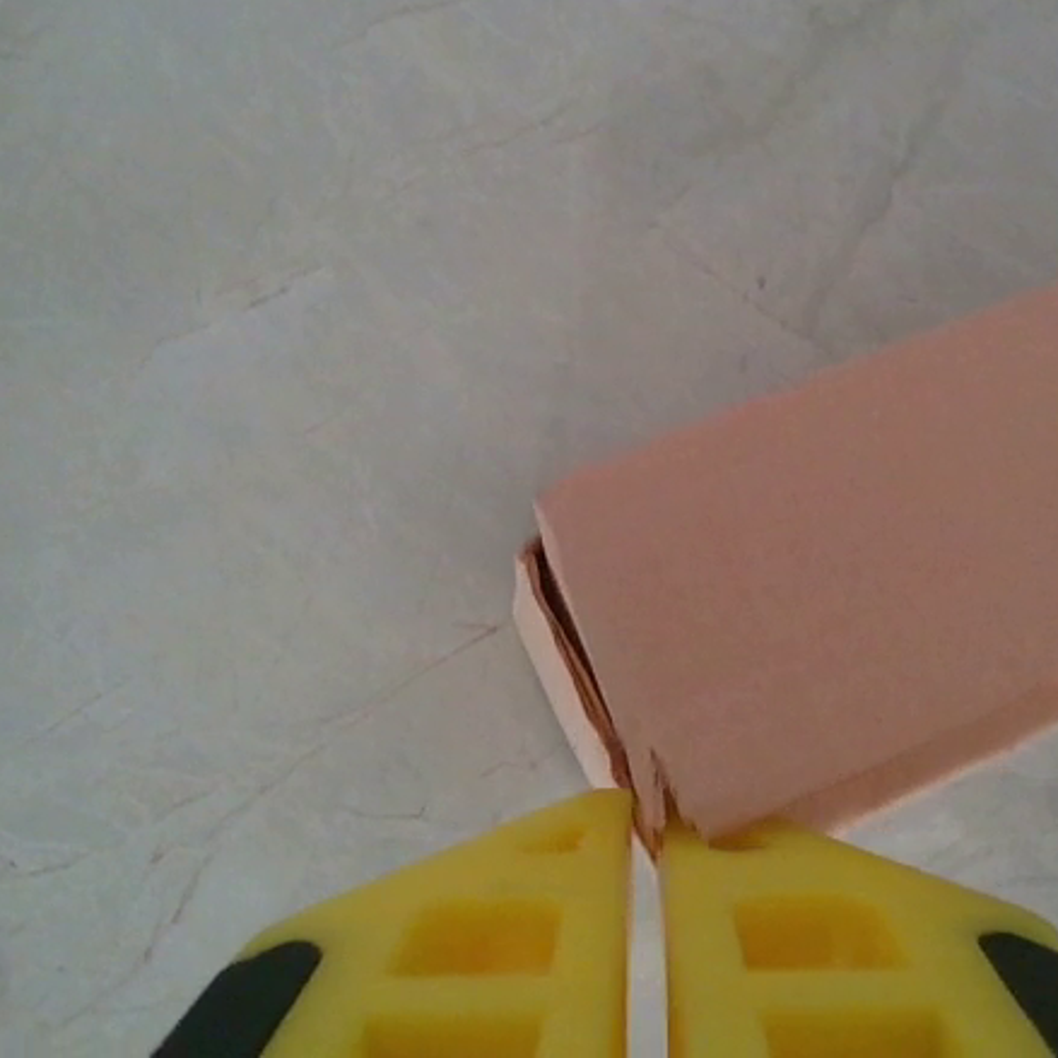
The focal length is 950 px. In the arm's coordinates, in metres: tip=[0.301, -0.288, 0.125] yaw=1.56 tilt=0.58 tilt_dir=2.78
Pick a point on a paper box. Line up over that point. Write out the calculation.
Paper box: at (1015, 526)
Going straight down, the gripper lands at: (531, 697)
Gap right in the image ~ 0.042 m
Gap up in the image ~ 0.030 m
Image right, in the arm's axes = (cos(yaw), sin(yaw)) = (cos(1.56), sin(1.56)) = (0.011, 1.000)
Image up, in the arm's axes = (-sin(yaw), cos(yaw)) = (-1.000, 0.011)
Move = gap right * image right + gap up * image up = 0.042 * (0.011, 1.000) + 0.030 * (-1.000, 0.011) = (-0.030, 0.042) m
Target = tip + move = (0.301, -0.288) + (-0.030, 0.042) = (0.271, -0.246) m
Distance to move = sqrt((-0.030)**2 + 0.042**2) = 0.052 m
Lined up already (within 0.02 m)? 0.052 >= 0.02, so no
